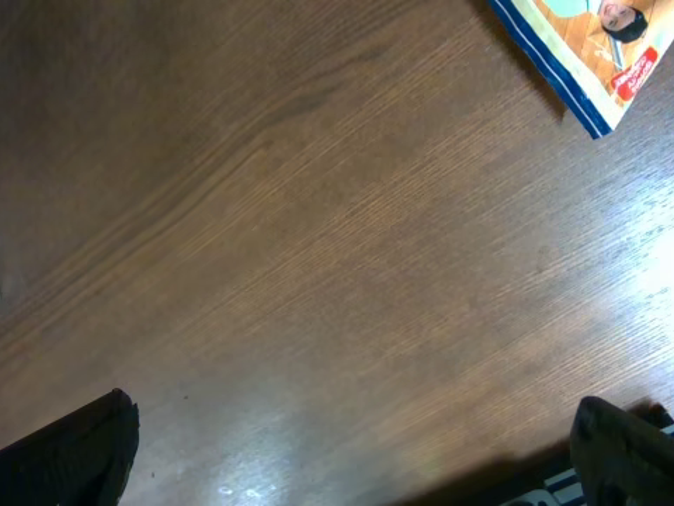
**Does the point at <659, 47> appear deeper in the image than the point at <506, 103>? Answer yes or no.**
no

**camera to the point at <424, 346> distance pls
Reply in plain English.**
Approximately 0.344 m.

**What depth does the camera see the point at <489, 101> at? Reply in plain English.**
Roughly 0.286 m.

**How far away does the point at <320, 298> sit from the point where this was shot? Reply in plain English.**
Its depth is about 0.349 m.

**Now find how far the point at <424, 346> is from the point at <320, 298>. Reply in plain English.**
Somewhere around 0.087 m.

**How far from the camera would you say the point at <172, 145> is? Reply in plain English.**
Maybe 0.335 m.

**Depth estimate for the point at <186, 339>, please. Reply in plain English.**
About 0.382 m from the camera.

